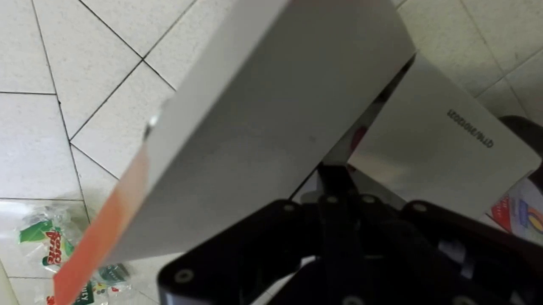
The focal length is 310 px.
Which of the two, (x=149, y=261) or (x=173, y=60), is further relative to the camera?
(x=149, y=261)

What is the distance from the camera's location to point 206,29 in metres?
0.247

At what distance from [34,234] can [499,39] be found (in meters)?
0.458

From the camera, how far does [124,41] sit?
25.0 cm

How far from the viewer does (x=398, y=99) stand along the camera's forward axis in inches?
5.80

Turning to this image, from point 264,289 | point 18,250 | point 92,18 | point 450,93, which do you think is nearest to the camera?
point 264,289

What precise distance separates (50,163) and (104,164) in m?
0.051

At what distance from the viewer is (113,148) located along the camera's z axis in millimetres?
291

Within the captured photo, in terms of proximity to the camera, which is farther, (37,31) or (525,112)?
(525,112)

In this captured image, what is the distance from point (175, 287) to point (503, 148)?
0.518ft

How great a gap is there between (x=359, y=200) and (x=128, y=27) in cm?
22.5

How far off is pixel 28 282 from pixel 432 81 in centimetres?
45.9

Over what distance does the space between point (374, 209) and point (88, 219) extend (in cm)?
31.4

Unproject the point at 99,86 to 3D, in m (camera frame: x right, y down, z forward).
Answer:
(-0.149, -0.058, 0.265)

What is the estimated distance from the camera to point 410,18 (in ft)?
0.810

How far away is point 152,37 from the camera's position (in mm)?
249

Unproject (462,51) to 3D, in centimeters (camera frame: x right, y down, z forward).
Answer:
(15.7, -8.5, 25.9)

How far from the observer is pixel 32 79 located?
0.261m

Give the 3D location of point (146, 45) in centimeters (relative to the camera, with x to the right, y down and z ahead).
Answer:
(-10.3, -8.8, 25.2)

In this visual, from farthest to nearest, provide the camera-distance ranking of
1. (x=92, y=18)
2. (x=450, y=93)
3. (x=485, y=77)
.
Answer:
1. (x=485, y=77)
2. (x=92, y=18)
3. (x=450, y=93)

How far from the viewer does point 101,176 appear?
0.996ft

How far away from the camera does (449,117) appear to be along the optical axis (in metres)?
0.148

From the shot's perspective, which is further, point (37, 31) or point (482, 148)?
point (37, 31)
